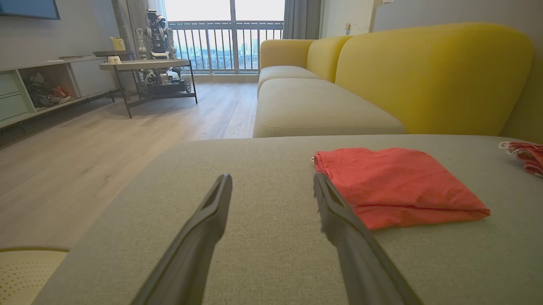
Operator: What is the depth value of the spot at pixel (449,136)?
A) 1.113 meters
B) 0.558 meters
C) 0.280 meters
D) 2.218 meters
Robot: B)
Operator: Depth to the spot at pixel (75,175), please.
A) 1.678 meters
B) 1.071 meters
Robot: B)
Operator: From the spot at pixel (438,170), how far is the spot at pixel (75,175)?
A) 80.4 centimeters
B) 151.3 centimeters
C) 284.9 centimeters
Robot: B)
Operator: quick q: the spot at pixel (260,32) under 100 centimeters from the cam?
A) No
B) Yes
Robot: A)
